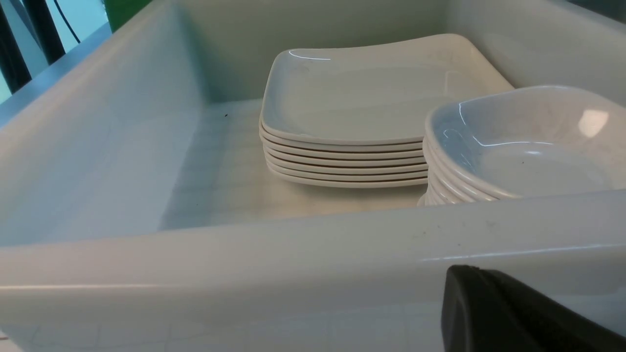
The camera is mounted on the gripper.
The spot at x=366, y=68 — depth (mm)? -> 507mm
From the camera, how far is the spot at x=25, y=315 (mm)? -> 128mm
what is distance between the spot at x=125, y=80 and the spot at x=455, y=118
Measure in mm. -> 267mm
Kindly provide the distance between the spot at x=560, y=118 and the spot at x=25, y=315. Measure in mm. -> 292mm
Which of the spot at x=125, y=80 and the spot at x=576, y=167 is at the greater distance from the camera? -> The spot at x=125, y=80
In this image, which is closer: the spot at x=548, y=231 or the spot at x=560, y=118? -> The spot at x=548, y=231
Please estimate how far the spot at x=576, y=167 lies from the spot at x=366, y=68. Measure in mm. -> 291mm
